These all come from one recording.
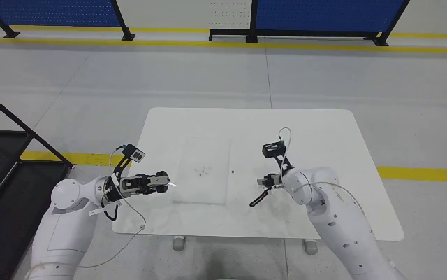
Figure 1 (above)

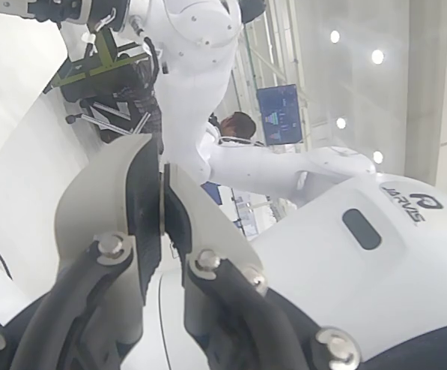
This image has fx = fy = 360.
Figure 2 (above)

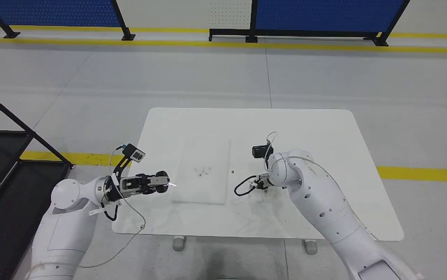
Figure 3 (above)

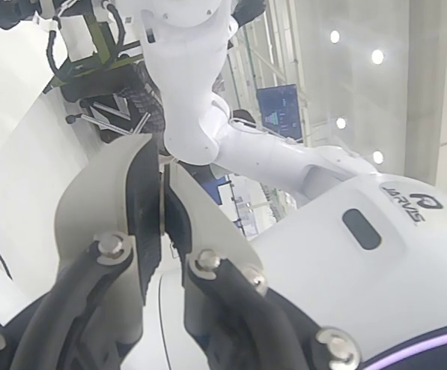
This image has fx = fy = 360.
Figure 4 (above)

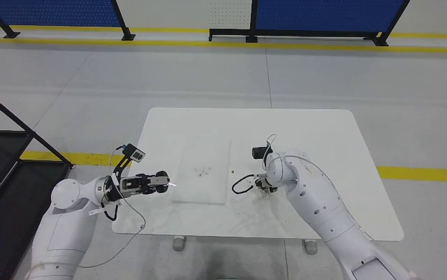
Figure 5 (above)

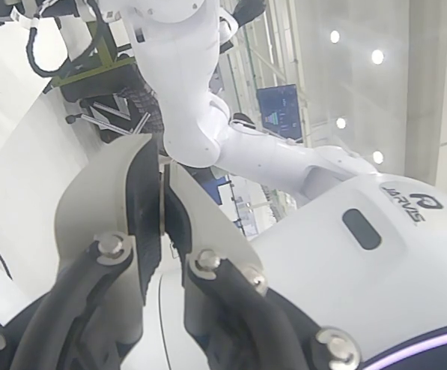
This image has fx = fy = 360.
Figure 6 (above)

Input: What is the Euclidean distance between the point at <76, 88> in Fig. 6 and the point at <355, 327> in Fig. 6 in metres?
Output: I'd say 2.17 meters.
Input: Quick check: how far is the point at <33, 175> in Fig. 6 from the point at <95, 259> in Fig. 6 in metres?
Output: That's roughly 1.78 meters.
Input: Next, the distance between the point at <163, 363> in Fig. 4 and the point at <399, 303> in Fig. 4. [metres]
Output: Estimated: 0.26 meters.
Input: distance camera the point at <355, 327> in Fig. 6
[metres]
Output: Roughly 0.39 meters from the viewpoint.
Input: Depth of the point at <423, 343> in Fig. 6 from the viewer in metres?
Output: About 0.37 meters from the camera.
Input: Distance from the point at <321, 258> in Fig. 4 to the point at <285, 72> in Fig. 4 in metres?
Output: 5.13 meters or so.
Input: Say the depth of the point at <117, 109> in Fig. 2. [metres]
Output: I'd say 2.46 meters.
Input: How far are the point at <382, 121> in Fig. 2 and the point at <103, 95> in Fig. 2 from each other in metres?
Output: I'd say 4.03 meters.
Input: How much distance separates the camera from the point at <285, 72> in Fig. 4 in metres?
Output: The point at <285, 72> in Fig. 4 sits about 5.22 meters away.
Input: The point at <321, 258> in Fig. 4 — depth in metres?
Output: 0.45 meters or so.
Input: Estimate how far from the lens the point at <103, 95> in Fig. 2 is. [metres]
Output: Approximately 2.38 meters.
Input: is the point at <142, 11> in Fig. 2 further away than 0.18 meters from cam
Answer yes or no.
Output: yes
